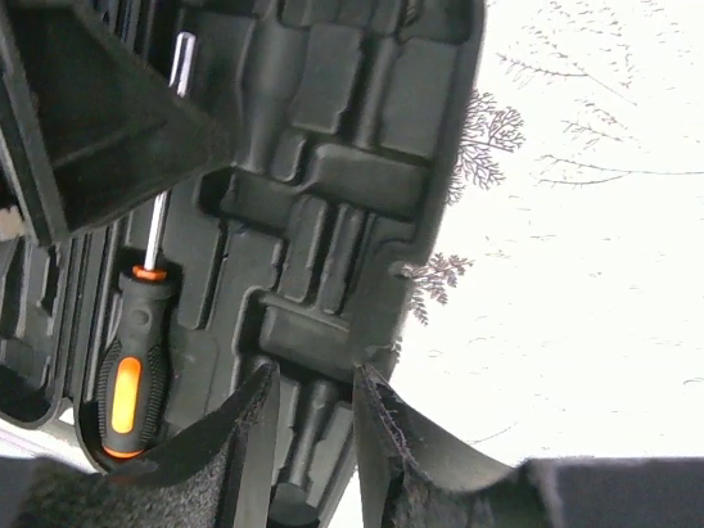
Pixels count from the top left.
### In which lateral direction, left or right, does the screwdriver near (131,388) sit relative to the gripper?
left

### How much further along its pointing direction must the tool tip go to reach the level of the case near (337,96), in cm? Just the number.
11.0

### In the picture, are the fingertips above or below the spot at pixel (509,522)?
above

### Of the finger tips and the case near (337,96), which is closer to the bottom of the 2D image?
the finger tips

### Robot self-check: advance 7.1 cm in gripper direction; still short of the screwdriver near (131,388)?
no

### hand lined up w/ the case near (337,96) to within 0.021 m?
no

